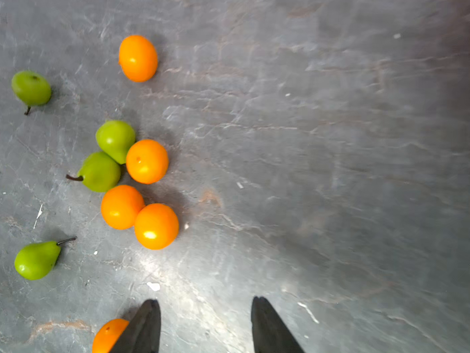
### To centre the small orange @ column 109, row 333 in the photo, should the camera be panned right or left?
Left

### In the camera image, with column numbers increasing leftward, does the small orange @ column 109, row 333 have a smaller or larger column number than the gripper?
Larger

### A graduated filter darkens the photo progressively toward its top edge. Which of the small orange @ column 109, row 333 or the smooth round orange @ column 138, row 55 gets darkened more?
The smooth round orange

### If pixels are streamed from the bottom row upward, does the smooth round orange @ column 138, row 55 arrive after the small orange @ column 109, row 333?
Yes

